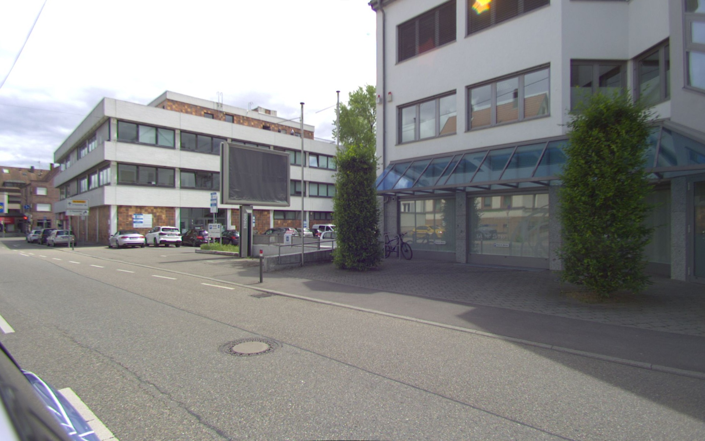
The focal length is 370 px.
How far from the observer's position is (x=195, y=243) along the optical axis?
1221 inches

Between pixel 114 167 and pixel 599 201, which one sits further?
pixel 114 167

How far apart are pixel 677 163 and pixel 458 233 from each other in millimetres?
6015

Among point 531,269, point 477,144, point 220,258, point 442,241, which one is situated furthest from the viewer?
point 220,258

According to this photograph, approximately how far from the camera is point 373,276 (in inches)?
417

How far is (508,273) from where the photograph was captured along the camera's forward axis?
399 inches

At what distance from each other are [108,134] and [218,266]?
24.9 metres

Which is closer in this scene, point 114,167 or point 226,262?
point 226,262

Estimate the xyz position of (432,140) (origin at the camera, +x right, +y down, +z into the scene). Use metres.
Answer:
(3.19, -2.85, 13.63)

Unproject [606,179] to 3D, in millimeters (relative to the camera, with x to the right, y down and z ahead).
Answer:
(4795, -721, 6764)

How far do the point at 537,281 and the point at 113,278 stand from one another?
12.4m

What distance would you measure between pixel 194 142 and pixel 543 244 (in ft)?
129

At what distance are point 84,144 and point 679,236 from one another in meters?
49.5

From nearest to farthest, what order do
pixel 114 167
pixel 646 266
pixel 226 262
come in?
pixel 646 266 < pixel 226 262 < pixel 114 167

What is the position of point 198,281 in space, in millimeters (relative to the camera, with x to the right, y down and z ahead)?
(-4391, 1781, 10799)

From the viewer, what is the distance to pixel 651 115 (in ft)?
22.3

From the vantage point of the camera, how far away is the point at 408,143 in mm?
14367

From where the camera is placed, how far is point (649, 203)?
22.7 feet

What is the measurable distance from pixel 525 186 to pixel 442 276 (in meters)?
3.93

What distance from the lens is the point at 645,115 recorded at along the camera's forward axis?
6.70m

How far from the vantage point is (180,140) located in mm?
35275

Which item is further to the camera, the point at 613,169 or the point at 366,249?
the point at 366,249

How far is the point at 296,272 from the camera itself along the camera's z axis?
11.5 m
